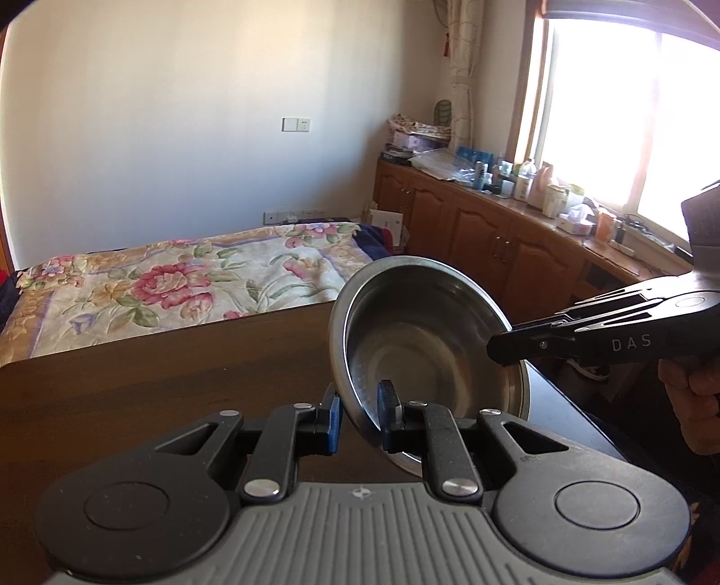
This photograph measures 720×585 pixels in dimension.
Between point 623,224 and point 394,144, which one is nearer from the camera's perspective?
point 623,224

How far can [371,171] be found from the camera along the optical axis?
204.3 centimetres

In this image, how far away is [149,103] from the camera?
1195 mm

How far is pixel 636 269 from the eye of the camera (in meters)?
0.904

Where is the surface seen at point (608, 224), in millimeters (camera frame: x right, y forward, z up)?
(973, 1041, 361)

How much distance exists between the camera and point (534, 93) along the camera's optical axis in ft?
4.366

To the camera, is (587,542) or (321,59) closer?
(587,542)

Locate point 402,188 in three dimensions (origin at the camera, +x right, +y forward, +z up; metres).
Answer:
(0.226, 1.859, 0.734)

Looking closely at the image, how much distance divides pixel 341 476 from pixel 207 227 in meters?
1.861

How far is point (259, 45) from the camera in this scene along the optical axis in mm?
1292

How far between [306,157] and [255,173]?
31.0 cm

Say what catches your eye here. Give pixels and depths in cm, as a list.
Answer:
- dark wooden table [158, 374]: 27.9 cm
- large steel bowl [423, 342]: 20.9 cm

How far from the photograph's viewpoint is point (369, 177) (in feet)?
6.755

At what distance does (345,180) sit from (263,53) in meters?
0.961

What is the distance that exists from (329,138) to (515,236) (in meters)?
1.224

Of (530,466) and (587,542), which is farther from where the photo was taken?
(530,466)

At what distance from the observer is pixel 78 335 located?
23.99 inches

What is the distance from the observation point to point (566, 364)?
50.04 inches
